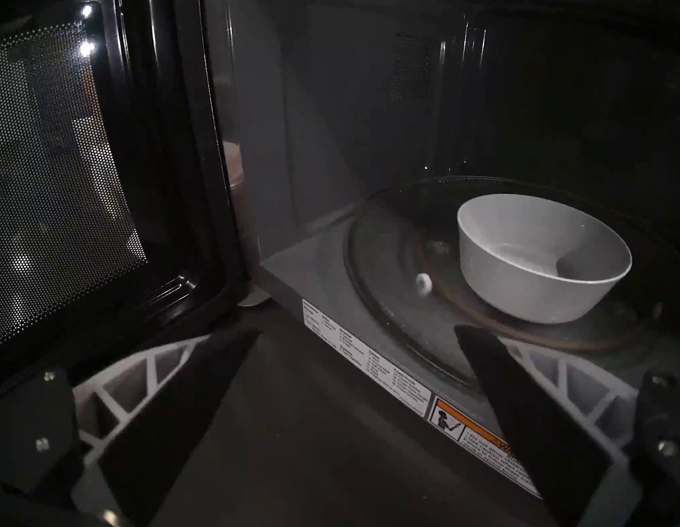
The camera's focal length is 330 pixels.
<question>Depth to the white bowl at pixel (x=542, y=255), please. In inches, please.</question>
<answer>approx. 10.0 inches</answer>
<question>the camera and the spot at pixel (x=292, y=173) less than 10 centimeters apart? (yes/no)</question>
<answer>no</answer>
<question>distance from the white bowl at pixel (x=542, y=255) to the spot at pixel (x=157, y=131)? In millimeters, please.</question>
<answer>approx. 297 millimeters</answer>
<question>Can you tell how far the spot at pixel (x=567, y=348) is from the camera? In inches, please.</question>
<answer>approx. 7.4 inches</answer>
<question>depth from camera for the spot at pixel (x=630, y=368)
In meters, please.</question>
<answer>approx. 0.169 meters</answer>
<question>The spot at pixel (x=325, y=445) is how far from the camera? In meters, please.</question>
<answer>approx. 0.200 meters</answer>
